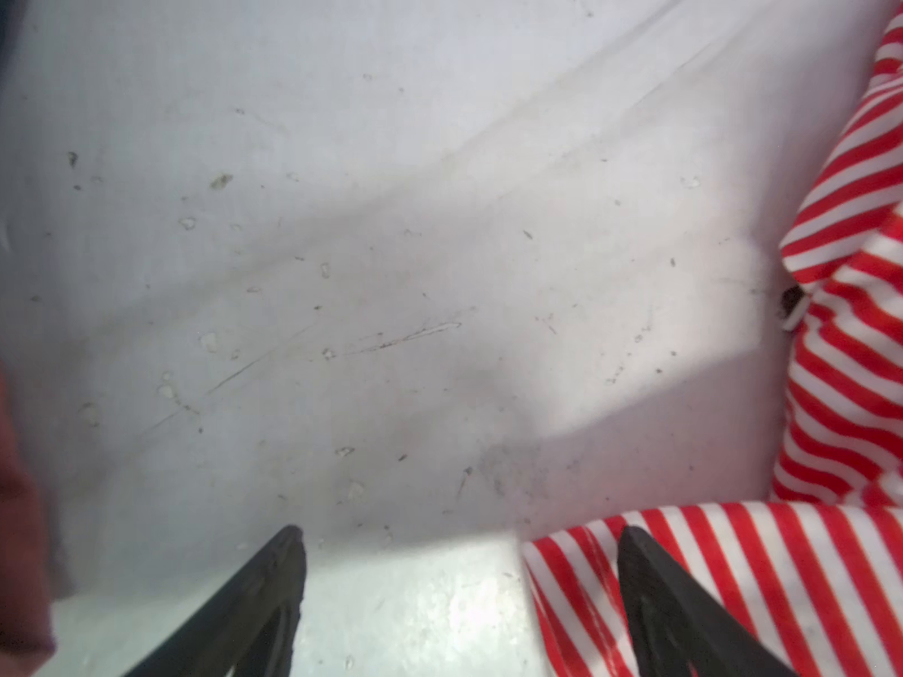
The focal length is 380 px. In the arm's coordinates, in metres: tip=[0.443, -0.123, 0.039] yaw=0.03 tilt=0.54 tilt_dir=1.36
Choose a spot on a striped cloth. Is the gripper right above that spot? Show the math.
Striped cloth: at (865, 572)
Going straight down, the gripper lands at: (454, 521)
Error right in the image ≈ 0.094 m
Error up in the image ≈ -0.004 m
Image right, in the arm's axes = (cos(yaw), sin(yaw)) = (cos(0.03), sin(0.03)) = (1.000, 0.030)
Image up, in the arm's axes = (-sin(yaw), cos(yaw)) = (-0.030, 1.000)
Move = error right × image right + error up × image up = 0.094 × (1.000, 0.030) + (-0.004) × (-0.030, 1.000) = (0.094, -0.001) m
Target = tip + move = (0.443, -0.123) + (0.094, -0.001) = (0.537, -0.124) m
Distance to move = √(0.094² + (-0.001)²) = 0.094 m
Lined up (within 0.02 m)? 0.094 ≥ 0.02, so no
